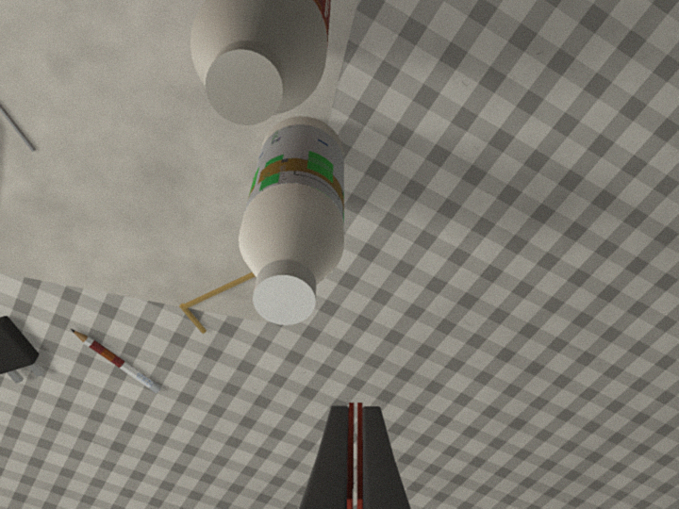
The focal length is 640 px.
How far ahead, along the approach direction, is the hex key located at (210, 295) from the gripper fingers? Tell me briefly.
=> 31 cm more.
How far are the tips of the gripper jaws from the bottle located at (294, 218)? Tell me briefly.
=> Distance is 20 cm.
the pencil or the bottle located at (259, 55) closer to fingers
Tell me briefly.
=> The bottle is nearer.
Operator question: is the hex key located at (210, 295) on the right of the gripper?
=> No.
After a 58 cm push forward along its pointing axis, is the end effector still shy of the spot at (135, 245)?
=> No.
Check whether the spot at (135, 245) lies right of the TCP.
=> No.
